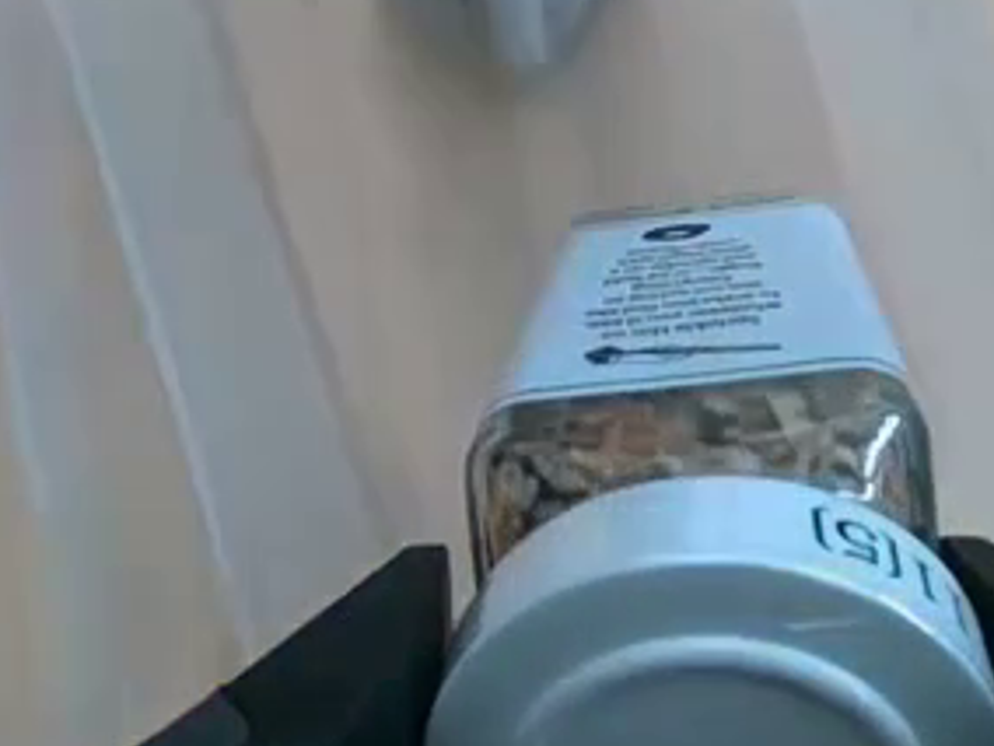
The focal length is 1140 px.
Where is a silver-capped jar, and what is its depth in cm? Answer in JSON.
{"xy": [698, 450], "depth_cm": 9.4}
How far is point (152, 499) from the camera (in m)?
0.24
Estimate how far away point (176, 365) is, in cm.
24.3
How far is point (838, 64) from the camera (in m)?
0.24
